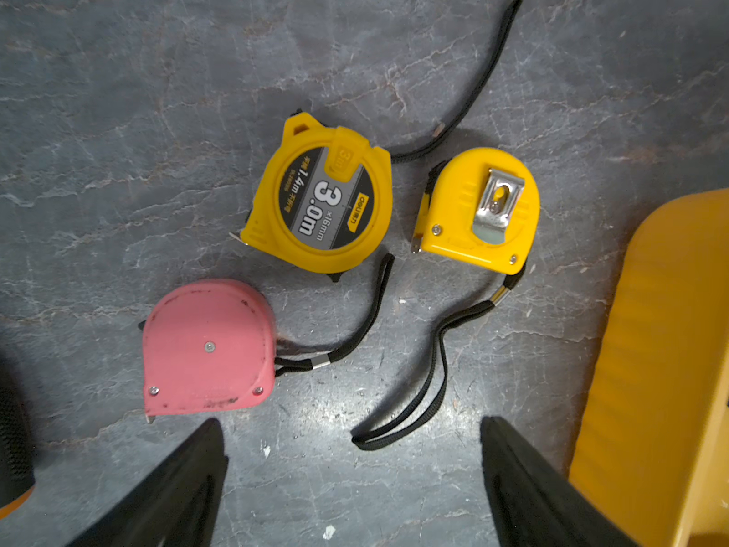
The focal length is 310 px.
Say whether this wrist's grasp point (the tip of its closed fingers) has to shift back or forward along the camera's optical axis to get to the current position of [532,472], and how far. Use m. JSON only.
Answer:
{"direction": "back", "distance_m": 0.023}

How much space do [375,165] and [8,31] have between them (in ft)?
0.579

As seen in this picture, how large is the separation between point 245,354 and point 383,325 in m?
0.074

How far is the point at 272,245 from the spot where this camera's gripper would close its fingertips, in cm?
7.7

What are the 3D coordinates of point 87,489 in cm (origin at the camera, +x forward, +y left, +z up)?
(15.4, 14.4, -10.5)

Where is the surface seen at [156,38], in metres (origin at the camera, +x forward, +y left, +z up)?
(0.138, 0.100, 0.105)

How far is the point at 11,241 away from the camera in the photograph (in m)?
0.136

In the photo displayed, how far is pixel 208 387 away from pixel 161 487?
77 millimetres

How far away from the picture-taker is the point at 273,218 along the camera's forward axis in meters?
0.127

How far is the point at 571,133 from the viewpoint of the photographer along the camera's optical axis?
179 millimetres

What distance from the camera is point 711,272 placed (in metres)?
0.145

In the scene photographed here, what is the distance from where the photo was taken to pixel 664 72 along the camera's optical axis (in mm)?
185

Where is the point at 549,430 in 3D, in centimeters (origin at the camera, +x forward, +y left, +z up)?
(19.7, -11.4, -9.0)

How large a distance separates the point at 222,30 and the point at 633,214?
0.248 meters

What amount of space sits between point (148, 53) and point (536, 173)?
209 millimetres

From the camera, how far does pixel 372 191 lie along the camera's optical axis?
13.1 centimetres

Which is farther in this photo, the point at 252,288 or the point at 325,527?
the point at 325,527

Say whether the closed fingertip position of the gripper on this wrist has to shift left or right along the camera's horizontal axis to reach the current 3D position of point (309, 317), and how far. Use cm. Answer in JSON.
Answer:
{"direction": "left", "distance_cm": 2.5}

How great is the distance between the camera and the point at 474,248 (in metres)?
0.152

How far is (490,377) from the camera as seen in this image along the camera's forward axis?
0.186m

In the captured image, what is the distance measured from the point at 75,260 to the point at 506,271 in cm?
21.4

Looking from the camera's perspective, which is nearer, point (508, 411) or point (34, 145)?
point (34, 145)

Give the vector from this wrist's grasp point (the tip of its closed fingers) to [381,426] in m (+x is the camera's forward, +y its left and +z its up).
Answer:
(0.074, -0.014, -0.031)

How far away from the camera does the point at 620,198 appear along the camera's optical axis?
0.188 metres

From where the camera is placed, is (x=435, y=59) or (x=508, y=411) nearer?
(x=435, y=59)
